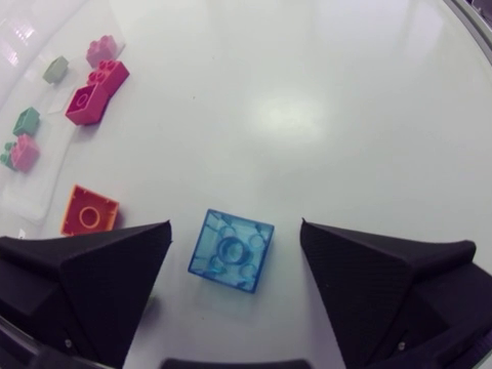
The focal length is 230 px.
lens-to-translucent blue brick @ (232, 251) distance = 98 mm
the translucent blue brick @ (232, 251) est. width = 31 mm
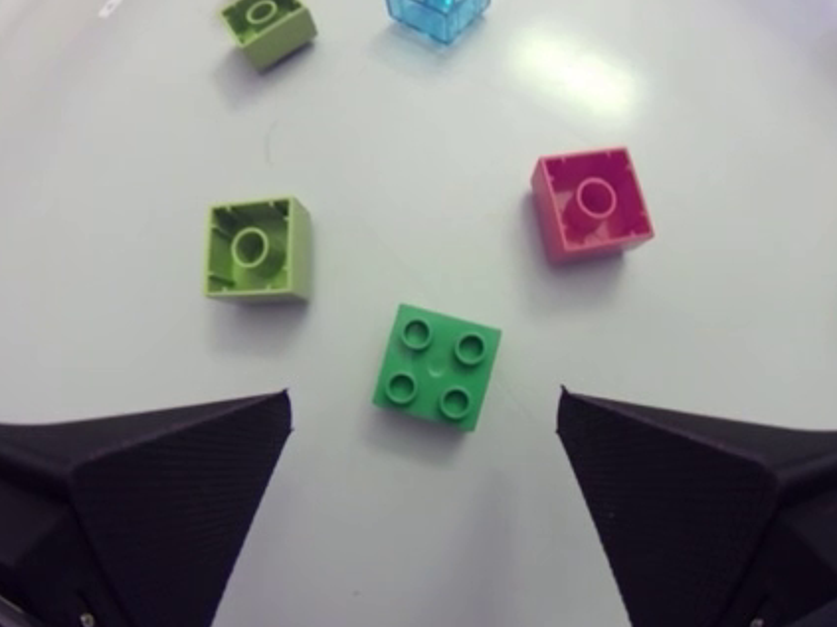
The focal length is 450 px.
lens-to-lime brick @ (254, 248) distance = 144 mm
the dark green four-stud brick @ (442, 366) est. width = 31 mm
